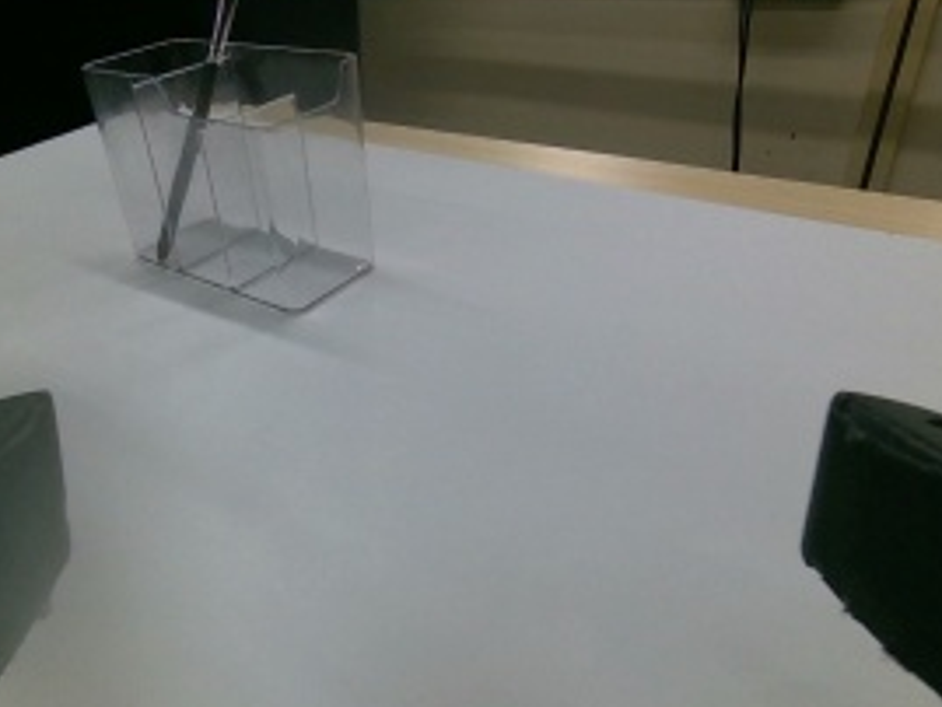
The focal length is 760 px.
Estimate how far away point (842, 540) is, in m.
0.08
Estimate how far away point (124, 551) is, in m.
0.23
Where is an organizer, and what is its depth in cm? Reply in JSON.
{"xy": [274, 173], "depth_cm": 30.7}
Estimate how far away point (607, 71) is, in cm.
144.5
